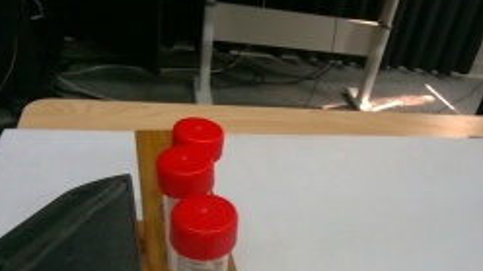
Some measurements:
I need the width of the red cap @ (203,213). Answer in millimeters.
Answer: 20 millimeters
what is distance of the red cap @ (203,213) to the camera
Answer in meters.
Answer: 0.131 meters
